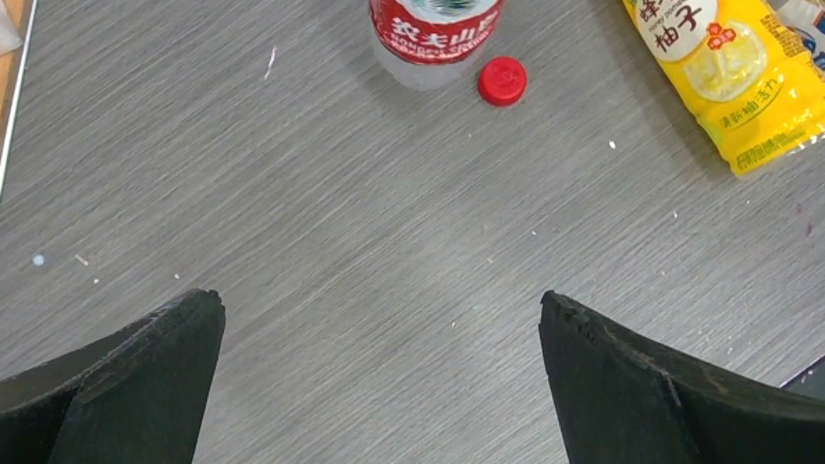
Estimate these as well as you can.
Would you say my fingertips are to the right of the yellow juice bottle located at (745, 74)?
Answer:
No
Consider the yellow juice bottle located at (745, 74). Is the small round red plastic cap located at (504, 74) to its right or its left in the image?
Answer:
Left
